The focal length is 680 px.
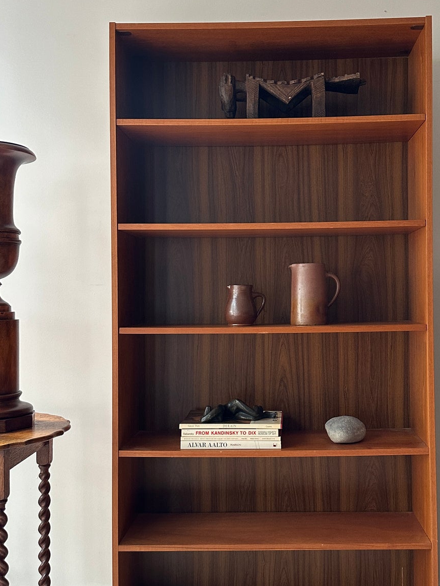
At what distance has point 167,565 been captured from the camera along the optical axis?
7.26 ft

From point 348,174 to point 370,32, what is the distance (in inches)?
17.5

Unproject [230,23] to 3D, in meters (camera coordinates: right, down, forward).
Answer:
(0.03, -0.75, 1.88)

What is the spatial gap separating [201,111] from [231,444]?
3.48 feet

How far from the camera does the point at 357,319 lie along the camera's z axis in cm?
215

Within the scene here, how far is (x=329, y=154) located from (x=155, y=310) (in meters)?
0.76

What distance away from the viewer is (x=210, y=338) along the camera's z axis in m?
2.19

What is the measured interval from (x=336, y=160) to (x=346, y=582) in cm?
136

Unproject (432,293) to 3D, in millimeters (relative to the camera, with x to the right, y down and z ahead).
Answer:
(581, 1, 1813)

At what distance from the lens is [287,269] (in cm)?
217

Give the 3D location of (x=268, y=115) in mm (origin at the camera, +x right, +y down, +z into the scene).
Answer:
(154, -567, 2141)

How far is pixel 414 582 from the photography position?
2119mm

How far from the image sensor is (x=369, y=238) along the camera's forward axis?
7.04 feet

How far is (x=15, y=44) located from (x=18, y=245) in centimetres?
84

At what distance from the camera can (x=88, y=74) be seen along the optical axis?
7.36 feet

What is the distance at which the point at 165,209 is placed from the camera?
2.22 metres

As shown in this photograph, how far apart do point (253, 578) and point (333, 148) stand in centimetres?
141

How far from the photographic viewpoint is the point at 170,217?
2.22 metres
